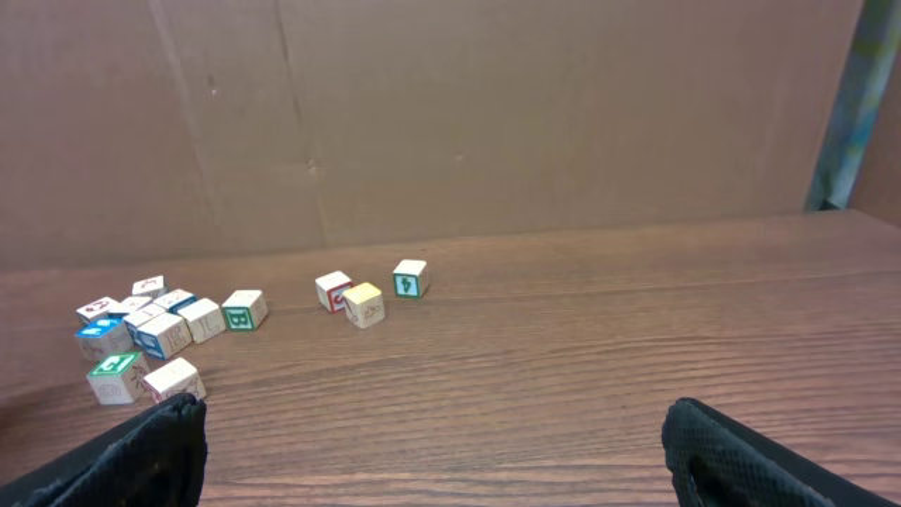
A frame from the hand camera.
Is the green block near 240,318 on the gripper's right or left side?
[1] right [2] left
[2] left
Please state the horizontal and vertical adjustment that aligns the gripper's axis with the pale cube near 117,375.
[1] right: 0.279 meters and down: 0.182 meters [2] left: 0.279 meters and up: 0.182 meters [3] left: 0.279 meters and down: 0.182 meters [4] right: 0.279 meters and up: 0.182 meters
[3] left: 0.279 meters and down: 0.182 meters
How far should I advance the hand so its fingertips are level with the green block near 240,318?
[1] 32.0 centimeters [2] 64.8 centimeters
[1] 32.0 centimeters
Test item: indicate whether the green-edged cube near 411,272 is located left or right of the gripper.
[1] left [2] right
[1] left
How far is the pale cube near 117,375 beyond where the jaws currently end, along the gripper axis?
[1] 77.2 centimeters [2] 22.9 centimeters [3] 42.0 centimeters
[2] 22.9 centimeters
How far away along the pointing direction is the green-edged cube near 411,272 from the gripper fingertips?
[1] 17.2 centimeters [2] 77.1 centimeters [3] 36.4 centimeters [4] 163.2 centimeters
[3] 36.4 centimeters
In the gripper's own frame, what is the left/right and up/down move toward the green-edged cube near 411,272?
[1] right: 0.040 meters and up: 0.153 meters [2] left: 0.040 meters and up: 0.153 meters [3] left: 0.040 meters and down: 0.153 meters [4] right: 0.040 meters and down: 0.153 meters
[3] left: 0.040 meters and down: 0.153 meters
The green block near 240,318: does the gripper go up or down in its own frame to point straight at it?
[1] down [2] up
[1] down
